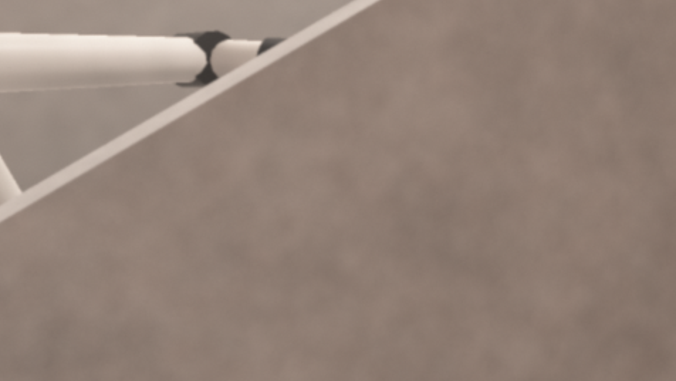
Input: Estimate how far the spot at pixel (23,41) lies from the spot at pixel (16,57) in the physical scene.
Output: 20mm
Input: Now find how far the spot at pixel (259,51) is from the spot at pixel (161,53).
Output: 100mm
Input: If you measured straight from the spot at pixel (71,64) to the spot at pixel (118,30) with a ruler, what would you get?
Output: 663mm
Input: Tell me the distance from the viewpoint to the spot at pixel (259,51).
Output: 950mm
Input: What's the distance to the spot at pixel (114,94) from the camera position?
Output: 1439mm
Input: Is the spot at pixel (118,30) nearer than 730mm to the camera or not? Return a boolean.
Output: False
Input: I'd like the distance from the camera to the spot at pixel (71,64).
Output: 781mm
